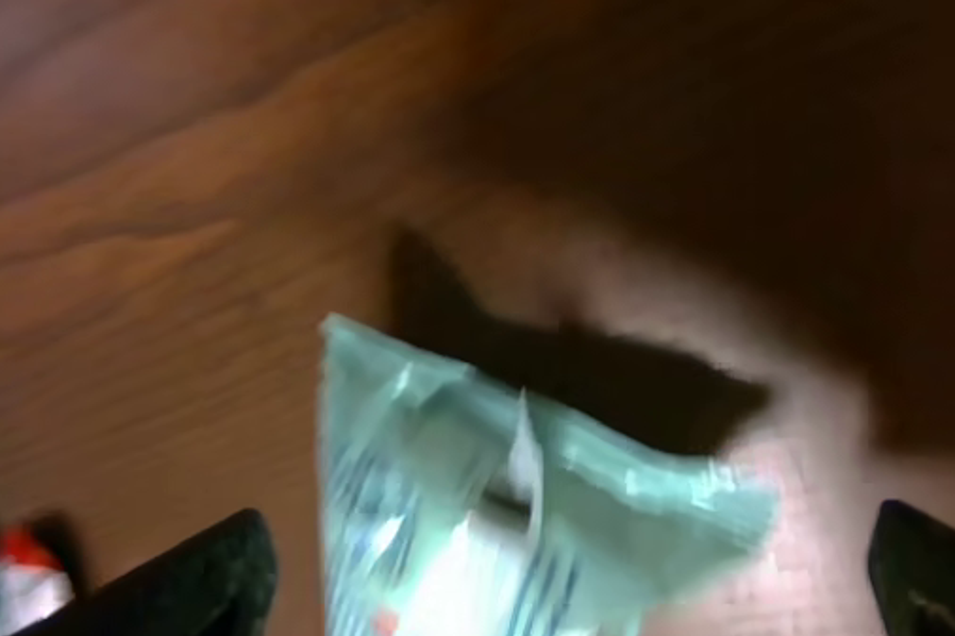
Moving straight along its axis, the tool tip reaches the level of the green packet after 8 millimetres.
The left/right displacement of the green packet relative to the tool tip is 7 millimetres to the left.
